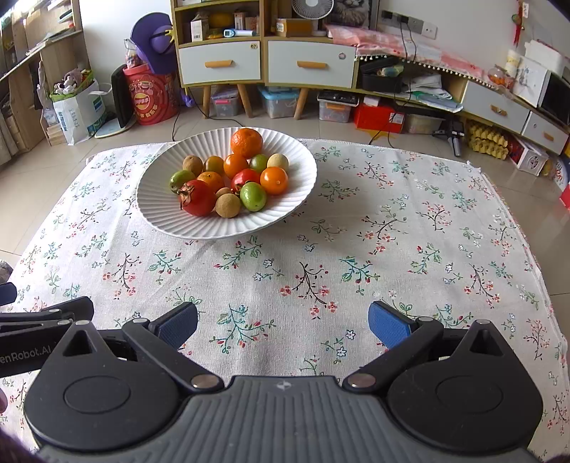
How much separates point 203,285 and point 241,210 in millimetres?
84

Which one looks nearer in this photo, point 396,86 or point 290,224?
point 290,224

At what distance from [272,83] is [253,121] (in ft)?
0.68

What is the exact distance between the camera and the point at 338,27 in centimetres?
83.5

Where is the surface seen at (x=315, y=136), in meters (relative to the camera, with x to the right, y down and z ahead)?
(0.138, -0.440, 1.039)

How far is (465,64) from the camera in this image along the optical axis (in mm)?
782

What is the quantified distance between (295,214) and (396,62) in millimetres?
989

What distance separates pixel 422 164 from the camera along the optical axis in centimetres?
37.4

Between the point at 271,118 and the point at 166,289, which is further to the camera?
the point at 271,118

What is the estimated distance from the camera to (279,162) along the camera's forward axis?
11.24 inches

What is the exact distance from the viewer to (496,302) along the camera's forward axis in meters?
0.21

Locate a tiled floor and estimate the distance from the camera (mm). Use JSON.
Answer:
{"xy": [356, 128], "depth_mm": 1098}

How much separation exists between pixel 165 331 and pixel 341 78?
114.0cm

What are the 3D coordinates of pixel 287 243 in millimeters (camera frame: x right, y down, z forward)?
(5, 1, 270)

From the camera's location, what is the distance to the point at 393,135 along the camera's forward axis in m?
1.07

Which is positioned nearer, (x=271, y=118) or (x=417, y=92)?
(x=417, y=92)

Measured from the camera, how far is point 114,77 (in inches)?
34.95

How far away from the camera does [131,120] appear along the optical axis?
1148 millimetres

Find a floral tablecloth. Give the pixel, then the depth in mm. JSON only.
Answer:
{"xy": [356, 249], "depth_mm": 266}
